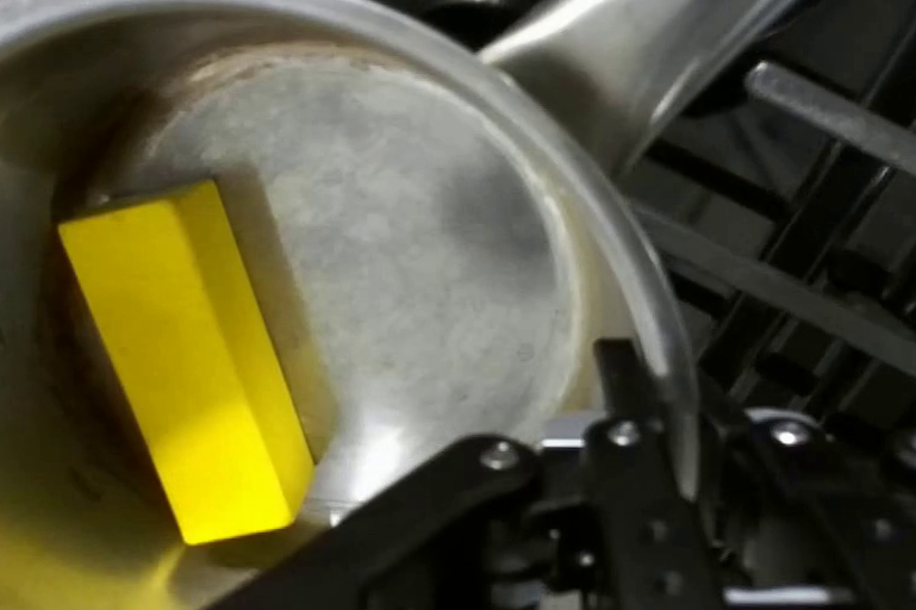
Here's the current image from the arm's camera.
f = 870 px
A ruler laid along the yellow block would read about 84 mm.
The yellow block has a depth from the camera of 204 mm.
The breadth of the yellow block is about 36 mm.
